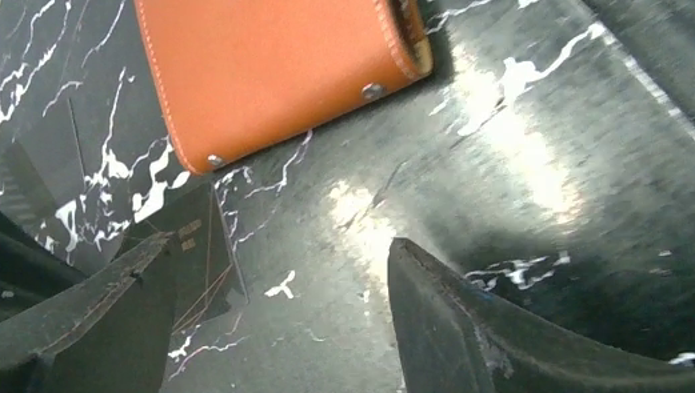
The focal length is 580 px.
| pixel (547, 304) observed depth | 162 mm |
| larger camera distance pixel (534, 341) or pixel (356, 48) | pixel (356, 48) |
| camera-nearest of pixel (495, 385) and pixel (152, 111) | pixel (495, 385) |
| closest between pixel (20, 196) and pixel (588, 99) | pixel (588, 99) |
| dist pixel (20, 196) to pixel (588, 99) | 306 mm |
